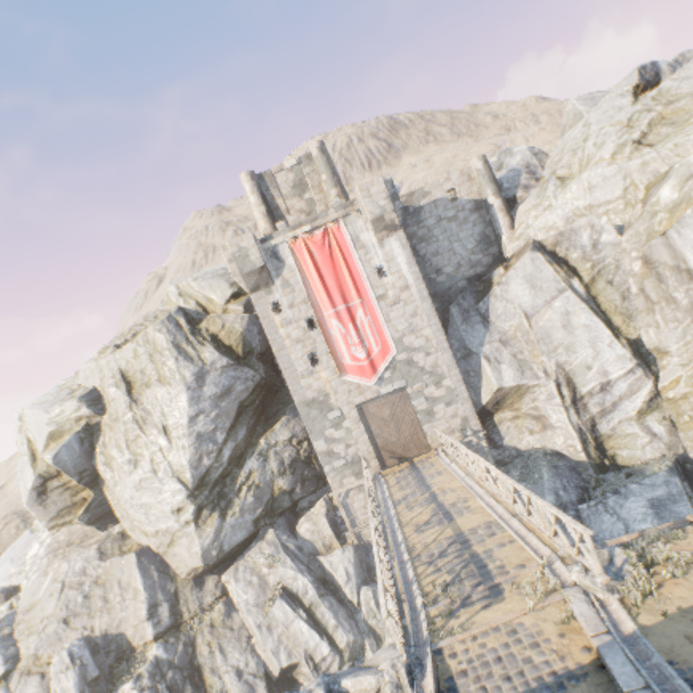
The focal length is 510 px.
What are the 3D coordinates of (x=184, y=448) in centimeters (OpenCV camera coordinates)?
(-885, 565, 2743)

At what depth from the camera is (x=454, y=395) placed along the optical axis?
2803cm

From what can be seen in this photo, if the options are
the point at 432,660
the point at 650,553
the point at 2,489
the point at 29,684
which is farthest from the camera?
the point at 2,489

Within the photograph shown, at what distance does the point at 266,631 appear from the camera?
24.9 meters

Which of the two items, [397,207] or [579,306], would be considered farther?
[397,207]

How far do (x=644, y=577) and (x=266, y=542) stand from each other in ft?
71.7

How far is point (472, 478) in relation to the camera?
1993cm

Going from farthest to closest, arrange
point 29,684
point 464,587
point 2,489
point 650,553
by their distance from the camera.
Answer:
point 2,489, point 29,684, point 464,587, point 650,553

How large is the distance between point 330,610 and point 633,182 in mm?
26688

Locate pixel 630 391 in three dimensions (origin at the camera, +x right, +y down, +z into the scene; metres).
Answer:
(13.77, 2.25, 24.49)

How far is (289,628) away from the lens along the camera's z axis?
24.8 m

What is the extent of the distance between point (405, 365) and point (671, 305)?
12.9 m

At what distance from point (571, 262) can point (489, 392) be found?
27.2 feet

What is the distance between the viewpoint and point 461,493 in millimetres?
18716

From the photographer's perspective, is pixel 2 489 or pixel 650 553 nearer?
pixel 650 553

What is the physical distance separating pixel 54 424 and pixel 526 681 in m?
31.4

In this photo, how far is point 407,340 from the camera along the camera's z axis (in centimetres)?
2821

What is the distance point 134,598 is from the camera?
2676 cm

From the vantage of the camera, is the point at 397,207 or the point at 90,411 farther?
the point at 90,411

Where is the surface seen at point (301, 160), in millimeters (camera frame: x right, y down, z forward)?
(-2804, -11592, 34074)

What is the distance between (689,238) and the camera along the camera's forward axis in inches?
894

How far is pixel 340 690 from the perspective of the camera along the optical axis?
31.1ft

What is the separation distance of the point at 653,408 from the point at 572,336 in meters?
5.22
